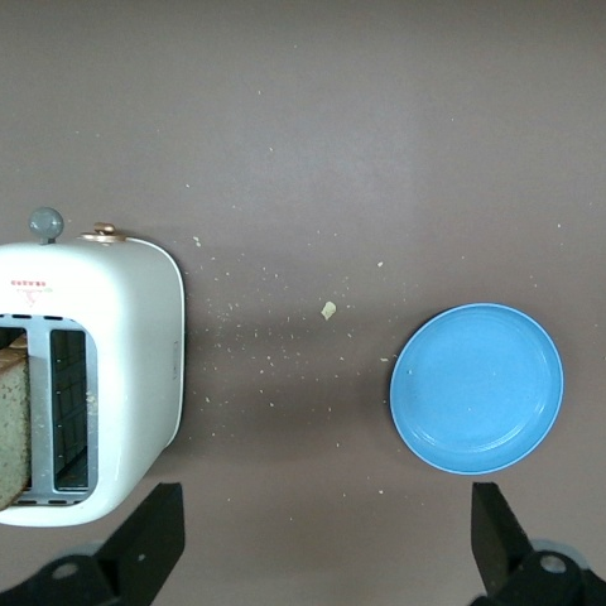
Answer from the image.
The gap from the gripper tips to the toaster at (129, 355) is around 26.8 cm.
